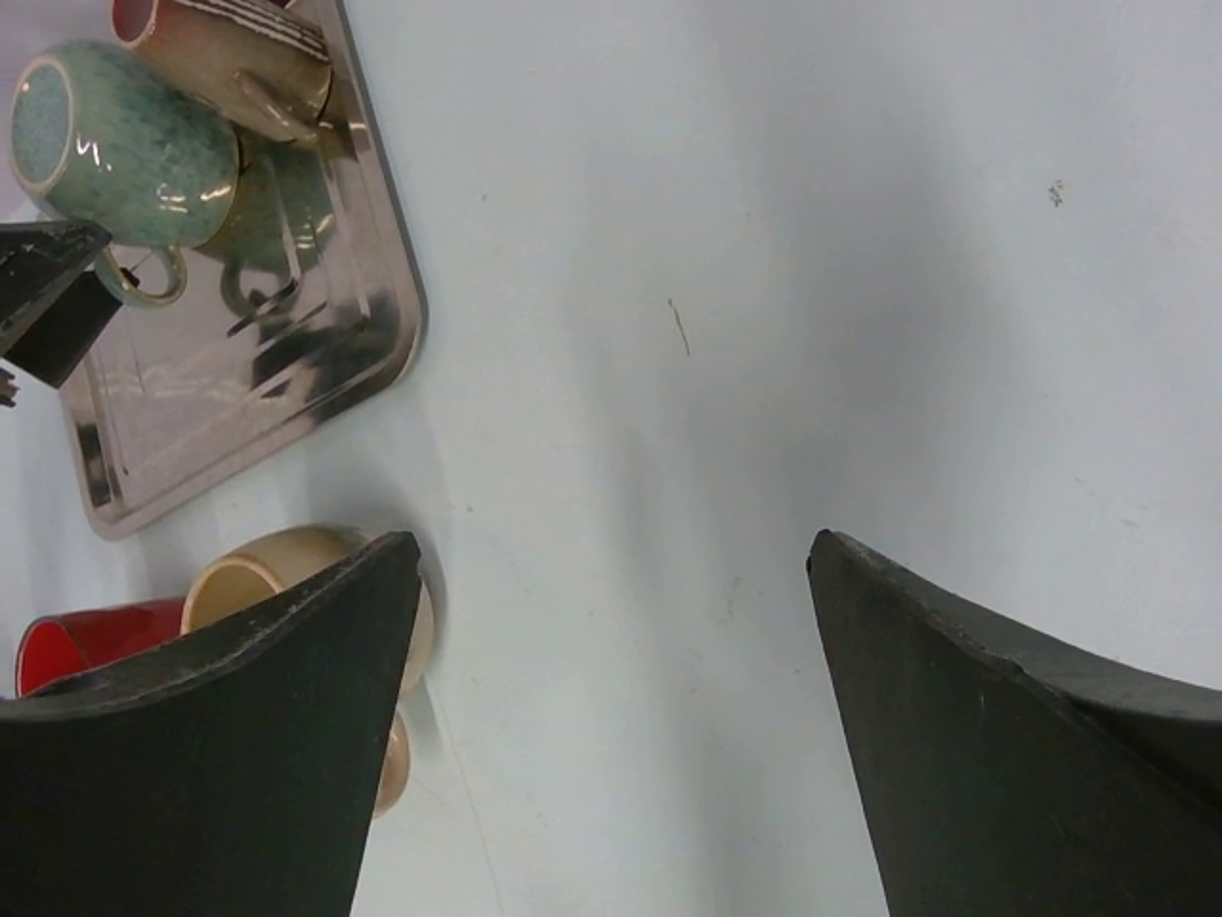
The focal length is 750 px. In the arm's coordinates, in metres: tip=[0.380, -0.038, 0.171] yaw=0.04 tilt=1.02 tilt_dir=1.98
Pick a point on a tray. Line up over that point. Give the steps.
Tray: pixel (197, 386)
Going straight down, the gripper lands at: (824, 516)
Gap right in the image ≈ -0.403 m
Gap up in the image ≈ 0.077 m
Image right, in the arm's axes = (cos(yaw), sin(yaw)) = (cos(0.04), sin(0.04)) = (0.999, 0.040)
Image up, in the arm's axes = (-sin(yaw), cos(yaw)) = (-0.040, 0.999)
Move = gap right · image right + gap up · image up = -0.403 · (0.999, 0.040) + 0.077 · (-0.040, 0.999) = (-0.406, 0.061) m
Goal = tip + move = (0.380, -0.038) + (-0.406, 0.061) = (-0.026, 0.023) m
Length of the move = √((-0.406)² + 0.061²) = 0.411 m
Already lined up (within 0.02 m)? 0.411 ≥ 0.02, so no
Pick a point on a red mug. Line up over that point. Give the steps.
Red mug: pixel (79, 640)
Going straight down, the gripper lands at: (824, 516)
Gap right in the image ≈ -0.386 m
Gap up in the image ≈ -0.073 m
Image right, in the arm's axes = (cos(yaw), sin(yaw)) = (cos(0.04), sin(0.04)) = (0.999, 0.040)
Image up, in the arm's axes = (-sin(yaw), cos(yaw)) = (-0.040, 0.999)
Move = gap right · image right + gap up · image up = -0.386 · (0.999, 0.040) + (-0.073) · (-0.040, 0.999) = (-0.383, -0.088) m
Goal = tip + move = (0.380, -0.038) + (-0.383, -0.088) = (-0.003, -0.126) m
Length of the move = √((-0.383)² + (-0.088)²) = 0.393 m
Already lined up (within 0.02 m)? 0.393 ≥ 0.02, so no
